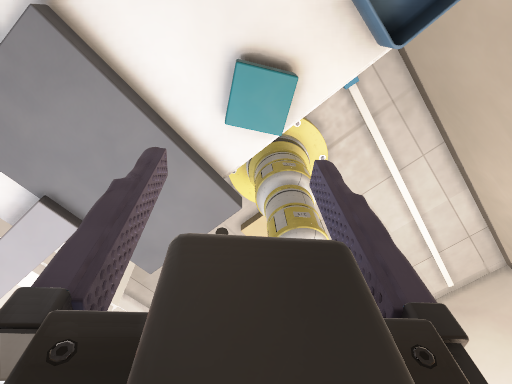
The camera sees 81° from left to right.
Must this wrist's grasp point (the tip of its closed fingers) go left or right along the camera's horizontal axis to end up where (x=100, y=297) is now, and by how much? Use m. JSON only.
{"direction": "left", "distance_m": 0.036}

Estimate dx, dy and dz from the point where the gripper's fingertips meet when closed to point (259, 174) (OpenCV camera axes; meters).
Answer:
(0.020, -0.047, 0.864)

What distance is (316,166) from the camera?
16.3 cm

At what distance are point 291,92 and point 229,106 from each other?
61 millimetres

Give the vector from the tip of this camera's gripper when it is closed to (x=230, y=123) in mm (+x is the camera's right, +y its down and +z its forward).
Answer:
(-17, -54, 129)

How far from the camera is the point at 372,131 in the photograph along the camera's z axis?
1.186 m

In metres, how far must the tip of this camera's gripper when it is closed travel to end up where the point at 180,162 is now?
0.162

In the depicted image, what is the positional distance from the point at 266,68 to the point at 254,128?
0.188 ft

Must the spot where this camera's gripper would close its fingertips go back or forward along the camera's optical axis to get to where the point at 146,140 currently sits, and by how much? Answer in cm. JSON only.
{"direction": "forward", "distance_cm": 13.0}

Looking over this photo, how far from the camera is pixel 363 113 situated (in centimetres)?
114.6

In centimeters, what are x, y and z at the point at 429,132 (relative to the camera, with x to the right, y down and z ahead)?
(72.3, -24.8, 124.3)

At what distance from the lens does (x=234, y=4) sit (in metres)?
0.265

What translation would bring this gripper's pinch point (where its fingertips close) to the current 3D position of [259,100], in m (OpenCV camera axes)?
(0.012, -0.074, 0.119)

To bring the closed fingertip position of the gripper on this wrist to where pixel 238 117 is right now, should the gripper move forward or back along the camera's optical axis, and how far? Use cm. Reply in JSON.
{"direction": "forward", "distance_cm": 12.6}

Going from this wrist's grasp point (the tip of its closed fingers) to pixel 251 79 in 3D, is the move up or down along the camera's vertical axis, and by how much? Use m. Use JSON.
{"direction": "up", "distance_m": 0.090}

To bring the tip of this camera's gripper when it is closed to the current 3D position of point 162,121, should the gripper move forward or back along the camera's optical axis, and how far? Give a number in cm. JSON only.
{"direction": "forward", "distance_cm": 13.9}

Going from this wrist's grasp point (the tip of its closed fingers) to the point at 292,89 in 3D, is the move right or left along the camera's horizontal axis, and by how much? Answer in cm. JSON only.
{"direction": "right", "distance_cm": 4.3}

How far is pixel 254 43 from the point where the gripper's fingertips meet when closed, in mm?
170

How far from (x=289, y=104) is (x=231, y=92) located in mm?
57

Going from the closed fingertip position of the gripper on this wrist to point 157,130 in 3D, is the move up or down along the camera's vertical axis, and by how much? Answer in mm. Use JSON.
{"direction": "up", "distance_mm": 47}
